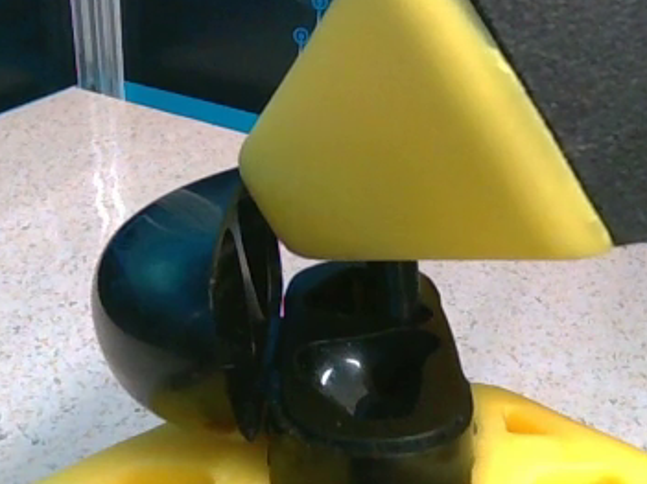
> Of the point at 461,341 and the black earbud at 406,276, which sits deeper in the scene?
point at 461,341
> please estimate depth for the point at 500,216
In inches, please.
2.5
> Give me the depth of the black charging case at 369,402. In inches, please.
3.1
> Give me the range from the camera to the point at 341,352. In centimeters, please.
7.8
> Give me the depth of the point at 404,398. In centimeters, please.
7.9
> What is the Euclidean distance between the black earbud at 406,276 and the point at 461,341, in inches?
15.2
